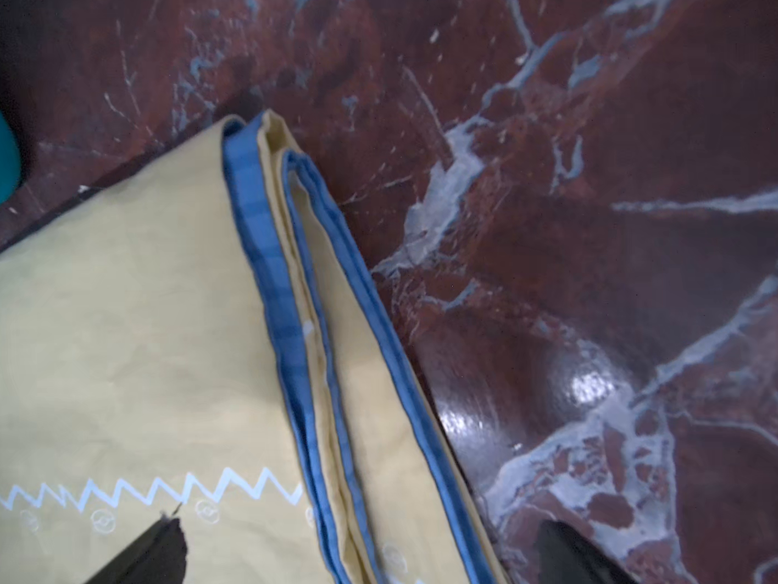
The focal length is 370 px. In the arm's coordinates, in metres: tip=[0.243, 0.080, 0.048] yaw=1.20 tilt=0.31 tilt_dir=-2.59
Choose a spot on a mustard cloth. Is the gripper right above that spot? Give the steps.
Mustard cloth: pixel (167, 356)
Where the gripper would land: (389, 449)
Gap right in the image ≈ -0.079 m
Gap up in the image ≈ 0.027 m
Image right, in the arm's axes = (cos(yaw), sin(yaw)) = (cos(1.20), sin(1.20)) = (0.362, 0.932)
Image up, in the arm's axes = (-sin(yaw), cos(yaw)) = (-0.932, 0.362)
Move = gap right · image right + gap up · image up = -0.079 · (0.362, 0.932) + 0.027 · (-0.932, 0.362) = (-0.054, -0.064) m
Target = tip + move = (0.243, 0.080) + (-0.054, -0.064) = (0.189, 0.016) m
Distance to move = √((-0.054)² + (-0.064)²) = 0.084 m
Lined up (within 0.02 m)? 0.084 ≥ 0.02, so no
